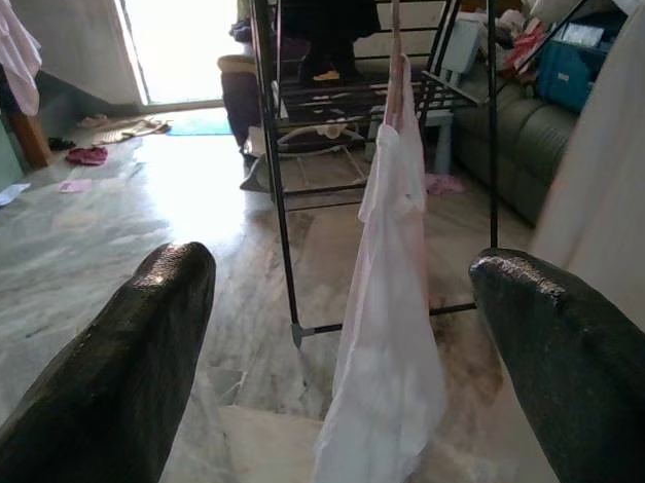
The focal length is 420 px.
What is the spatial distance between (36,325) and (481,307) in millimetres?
1404

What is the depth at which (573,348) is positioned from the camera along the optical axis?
0.219 feet

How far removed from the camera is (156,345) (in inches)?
2.62

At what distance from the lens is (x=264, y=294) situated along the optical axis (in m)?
1.27

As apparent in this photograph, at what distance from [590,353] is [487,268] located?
34 mm

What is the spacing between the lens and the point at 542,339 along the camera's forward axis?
0.07m

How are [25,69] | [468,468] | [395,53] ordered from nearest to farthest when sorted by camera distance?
[395,53], [468,468], [25,69]

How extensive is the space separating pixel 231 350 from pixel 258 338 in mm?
77

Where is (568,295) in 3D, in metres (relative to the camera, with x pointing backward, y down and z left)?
(-0.072, 0.009, -0.043)

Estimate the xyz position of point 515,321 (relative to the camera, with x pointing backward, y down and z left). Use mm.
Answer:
(-85, 16, -40)

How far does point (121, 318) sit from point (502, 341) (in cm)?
7.7

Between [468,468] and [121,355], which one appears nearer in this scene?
[121,355]

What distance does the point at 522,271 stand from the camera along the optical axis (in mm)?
85

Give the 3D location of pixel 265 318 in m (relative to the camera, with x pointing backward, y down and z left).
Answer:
(-1.183, 0.216, 0.159)

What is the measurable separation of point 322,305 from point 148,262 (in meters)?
1.15

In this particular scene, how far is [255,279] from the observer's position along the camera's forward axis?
1330 mm

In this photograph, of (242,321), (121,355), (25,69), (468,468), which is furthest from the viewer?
(25,69)

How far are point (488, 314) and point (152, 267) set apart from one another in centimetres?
7.5

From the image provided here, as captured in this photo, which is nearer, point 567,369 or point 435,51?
point 567,369

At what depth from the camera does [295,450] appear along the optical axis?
2.853 ft

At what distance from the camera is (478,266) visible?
0.327 ft

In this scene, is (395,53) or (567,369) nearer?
(567,369)

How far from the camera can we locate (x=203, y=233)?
5.127 ft
